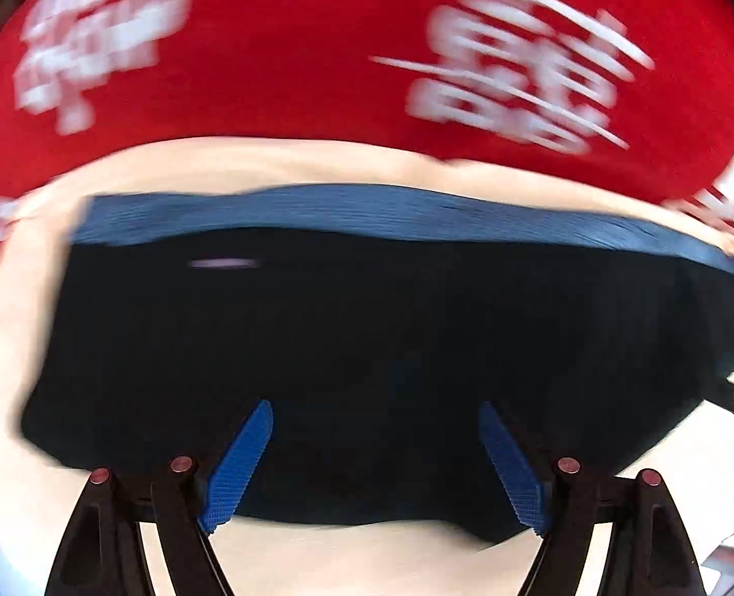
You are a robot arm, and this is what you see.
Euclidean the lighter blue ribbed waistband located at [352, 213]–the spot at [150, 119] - 206 millimetres
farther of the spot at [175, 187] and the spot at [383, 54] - The spot at [175, 187]
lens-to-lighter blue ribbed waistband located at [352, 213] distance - 190 millimetres
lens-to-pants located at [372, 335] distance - 167 millimetres
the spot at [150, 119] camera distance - 191 millimetres
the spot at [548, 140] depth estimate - 212 millimetres
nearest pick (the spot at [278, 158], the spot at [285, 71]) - The spot at [285, 71]
